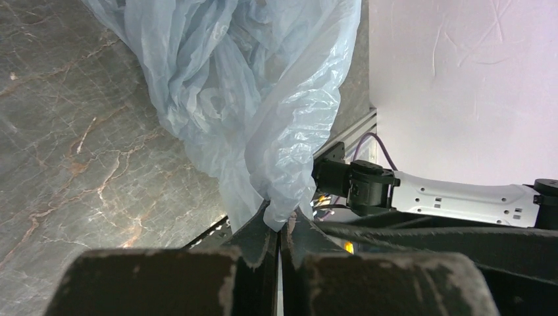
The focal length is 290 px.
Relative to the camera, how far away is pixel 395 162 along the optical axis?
2.563 feet

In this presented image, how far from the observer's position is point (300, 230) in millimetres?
90

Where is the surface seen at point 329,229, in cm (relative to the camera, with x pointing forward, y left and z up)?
(15.4, -2.5, -3.8)

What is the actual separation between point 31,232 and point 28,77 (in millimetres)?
117

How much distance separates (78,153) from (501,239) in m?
0.291

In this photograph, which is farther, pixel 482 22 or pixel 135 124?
pixel 482 22

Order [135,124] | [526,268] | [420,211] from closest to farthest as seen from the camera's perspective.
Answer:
[526,268] < [135,124] < [420,211]

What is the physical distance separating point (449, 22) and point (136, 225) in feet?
2.196

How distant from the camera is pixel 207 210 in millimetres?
354

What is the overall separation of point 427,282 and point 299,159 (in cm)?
9.1

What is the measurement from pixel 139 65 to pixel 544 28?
66.2 cm

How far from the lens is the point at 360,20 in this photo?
0.599 m

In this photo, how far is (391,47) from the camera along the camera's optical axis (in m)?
0.664

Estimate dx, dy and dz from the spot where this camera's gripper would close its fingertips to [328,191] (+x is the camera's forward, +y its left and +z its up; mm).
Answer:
(370, -84, -40)

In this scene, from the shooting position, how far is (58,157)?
0.224 metres

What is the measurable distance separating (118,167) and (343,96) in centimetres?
45.8

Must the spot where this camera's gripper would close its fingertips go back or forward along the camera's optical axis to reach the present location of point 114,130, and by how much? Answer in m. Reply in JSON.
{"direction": "forward", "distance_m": 0.103}

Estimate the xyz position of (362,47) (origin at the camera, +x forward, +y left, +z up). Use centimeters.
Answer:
(63.2, -17.7, 24.9)

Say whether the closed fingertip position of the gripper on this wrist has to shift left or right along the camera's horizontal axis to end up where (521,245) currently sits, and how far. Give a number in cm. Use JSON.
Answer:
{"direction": "right", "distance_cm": 10.4}

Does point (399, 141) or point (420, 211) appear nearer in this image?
point (420, 211)

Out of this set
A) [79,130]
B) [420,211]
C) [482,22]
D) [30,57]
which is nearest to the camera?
[30,57]

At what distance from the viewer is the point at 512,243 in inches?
4.81

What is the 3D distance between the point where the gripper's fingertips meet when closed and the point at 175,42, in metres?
0.161

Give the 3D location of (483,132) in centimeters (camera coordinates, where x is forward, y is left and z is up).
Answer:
(62.5, -44.3, 5.8)

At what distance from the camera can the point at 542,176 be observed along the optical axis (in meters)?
0.592

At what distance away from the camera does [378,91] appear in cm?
72.6

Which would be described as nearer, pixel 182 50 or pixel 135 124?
pixel 182 50
